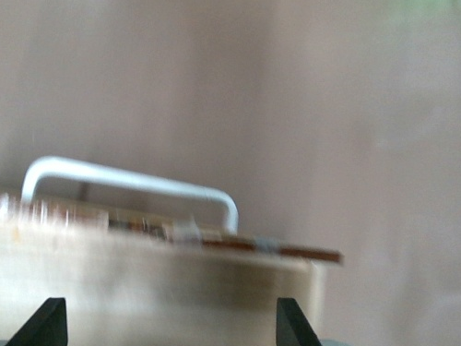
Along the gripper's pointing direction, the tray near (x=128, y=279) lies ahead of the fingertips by 17.3 cm.
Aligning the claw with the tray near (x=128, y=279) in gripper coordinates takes 5.3 cm left and 5.6 cm down.
